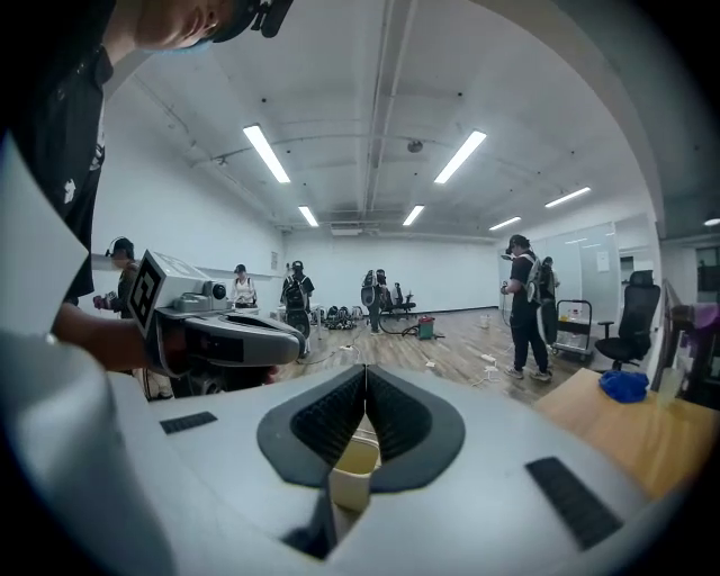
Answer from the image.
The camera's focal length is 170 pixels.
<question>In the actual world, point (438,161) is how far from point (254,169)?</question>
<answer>~357 centimetres</answer>
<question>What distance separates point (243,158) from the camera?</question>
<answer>~214 centimetres</answer>
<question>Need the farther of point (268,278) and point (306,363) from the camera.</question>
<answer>point (268,278)</answer>
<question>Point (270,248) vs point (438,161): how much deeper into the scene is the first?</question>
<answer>~181 centimetres</answer>
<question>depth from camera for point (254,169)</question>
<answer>~250 centimetres</answer>
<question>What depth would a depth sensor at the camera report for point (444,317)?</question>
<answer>~497 centimetres</answer>
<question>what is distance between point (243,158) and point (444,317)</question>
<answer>~628 centimetres</answer>
